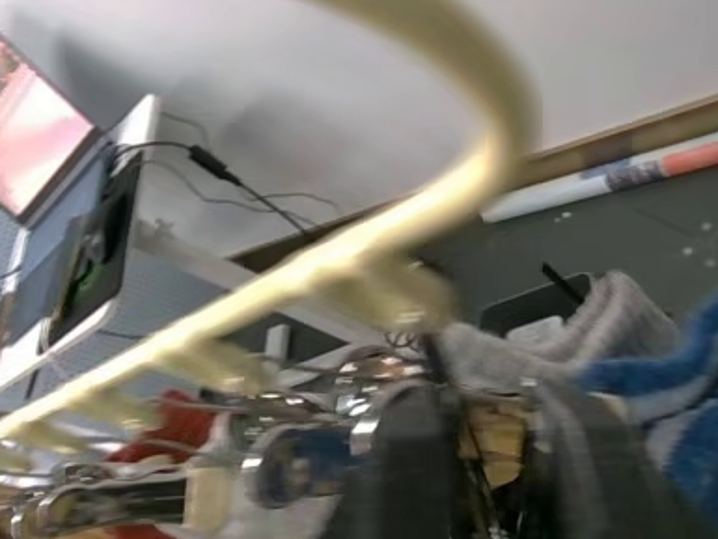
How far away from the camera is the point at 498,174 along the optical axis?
0.285 feet

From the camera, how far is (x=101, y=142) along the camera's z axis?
1.295m

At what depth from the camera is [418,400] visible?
0.088m

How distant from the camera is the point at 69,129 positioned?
51.58 inches

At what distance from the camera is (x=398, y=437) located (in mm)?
81

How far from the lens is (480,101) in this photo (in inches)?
3.43

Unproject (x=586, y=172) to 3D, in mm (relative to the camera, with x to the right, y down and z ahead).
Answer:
(409, -172, 1298)

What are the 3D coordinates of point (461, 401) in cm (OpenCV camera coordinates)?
(1.3, 1.7, 9.2)

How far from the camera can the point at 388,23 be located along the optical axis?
9.6 centimetres

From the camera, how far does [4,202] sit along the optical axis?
1.504 metres

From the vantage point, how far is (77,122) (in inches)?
50.75
